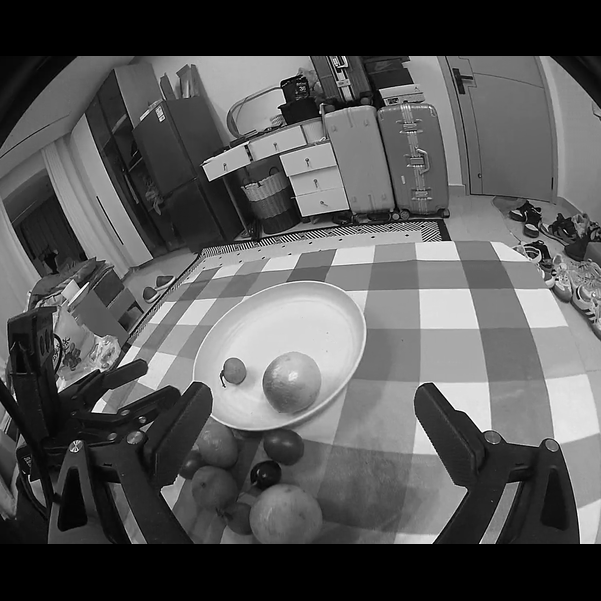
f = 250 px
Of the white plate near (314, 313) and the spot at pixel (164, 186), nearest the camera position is the white plate near (314, 313).
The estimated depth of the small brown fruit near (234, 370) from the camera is 241 mm.
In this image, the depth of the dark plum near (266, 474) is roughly 147 mm.
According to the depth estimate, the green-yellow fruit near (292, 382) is 184 mm from the camera.
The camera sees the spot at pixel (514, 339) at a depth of 175 mm.
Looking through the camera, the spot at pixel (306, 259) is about 420 mm away.
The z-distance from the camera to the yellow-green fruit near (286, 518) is 101 mm.
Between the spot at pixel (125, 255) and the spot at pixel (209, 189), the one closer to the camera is the spot at pixel (209, 189).
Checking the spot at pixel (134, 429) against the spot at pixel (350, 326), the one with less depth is the spot at pixel (134, 429).
